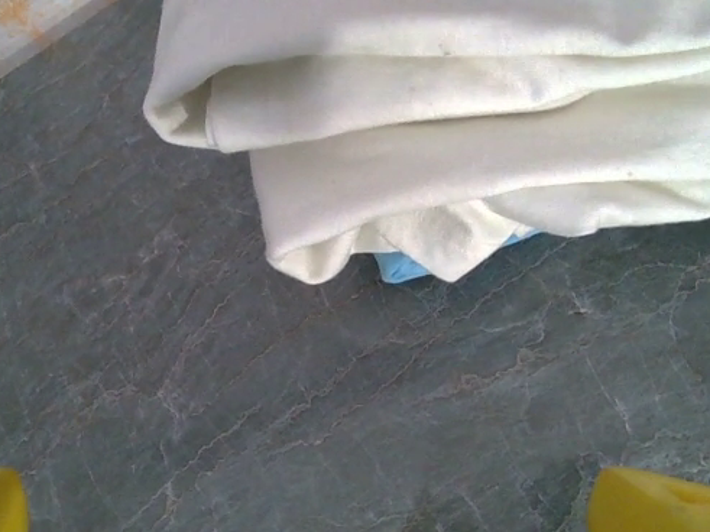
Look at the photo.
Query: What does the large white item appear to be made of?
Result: Fabric
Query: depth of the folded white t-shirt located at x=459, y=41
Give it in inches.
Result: 6.0 inches from the camera.
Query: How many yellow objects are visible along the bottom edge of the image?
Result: Two
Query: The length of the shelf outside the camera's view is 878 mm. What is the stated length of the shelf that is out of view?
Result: 878 mm
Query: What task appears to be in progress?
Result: The gripper appears to be handling or folding cloth on a flat surface.
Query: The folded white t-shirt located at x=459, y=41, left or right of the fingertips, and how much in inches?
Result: Roughly 1.6 inches right for the folded white t-shirt located at x=459, y=41.
